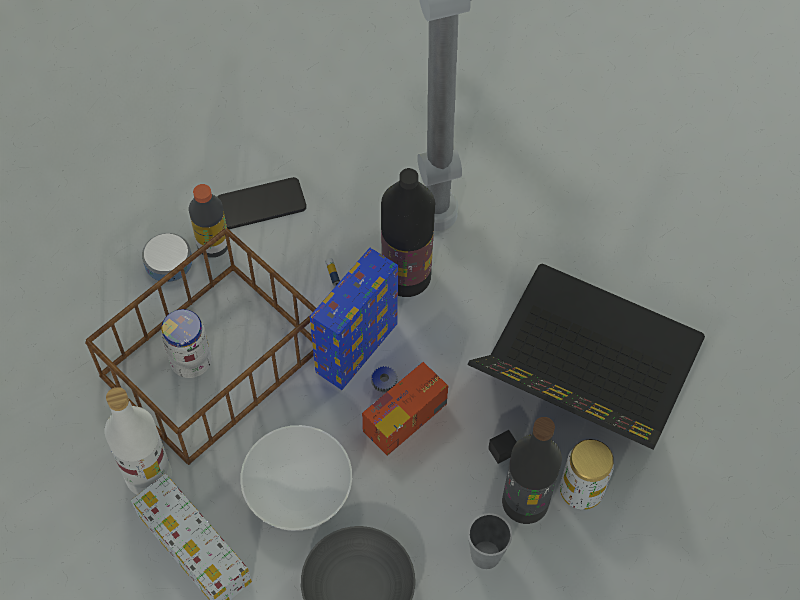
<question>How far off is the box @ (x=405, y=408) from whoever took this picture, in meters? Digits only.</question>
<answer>2.19</answer>
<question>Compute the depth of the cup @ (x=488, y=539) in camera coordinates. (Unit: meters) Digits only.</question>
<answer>2.15</answer>
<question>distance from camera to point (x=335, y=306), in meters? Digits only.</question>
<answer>2.14</answer>
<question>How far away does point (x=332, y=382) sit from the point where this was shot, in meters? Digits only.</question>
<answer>2.29</answer>
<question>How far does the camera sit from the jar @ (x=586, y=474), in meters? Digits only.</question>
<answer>2.08</answer>
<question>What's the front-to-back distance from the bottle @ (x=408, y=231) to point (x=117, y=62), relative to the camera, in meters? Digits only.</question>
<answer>0.44</answer>
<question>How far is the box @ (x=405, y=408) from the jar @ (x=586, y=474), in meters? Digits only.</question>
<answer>0.31</answer>
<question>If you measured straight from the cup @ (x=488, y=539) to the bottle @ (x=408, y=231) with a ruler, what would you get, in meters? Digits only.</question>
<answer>0.51</answer>
